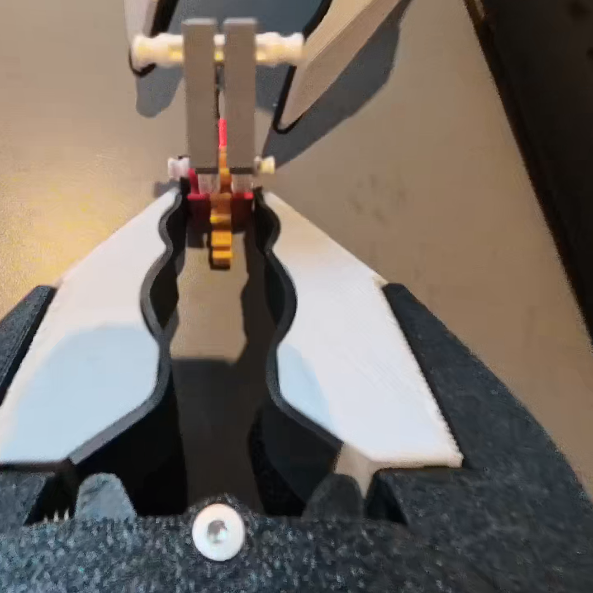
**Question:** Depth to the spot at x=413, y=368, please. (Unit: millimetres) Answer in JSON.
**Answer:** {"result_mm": 82}

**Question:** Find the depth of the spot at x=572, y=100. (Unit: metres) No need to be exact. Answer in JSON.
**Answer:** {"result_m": 0.19}

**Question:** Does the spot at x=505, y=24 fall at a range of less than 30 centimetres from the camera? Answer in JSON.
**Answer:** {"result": true}

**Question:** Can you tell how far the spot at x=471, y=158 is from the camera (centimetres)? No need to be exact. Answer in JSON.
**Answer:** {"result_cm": 19}

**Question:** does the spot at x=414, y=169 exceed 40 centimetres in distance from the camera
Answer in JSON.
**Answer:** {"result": false}

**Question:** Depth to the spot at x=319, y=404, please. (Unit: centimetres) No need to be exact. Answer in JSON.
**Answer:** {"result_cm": 7}

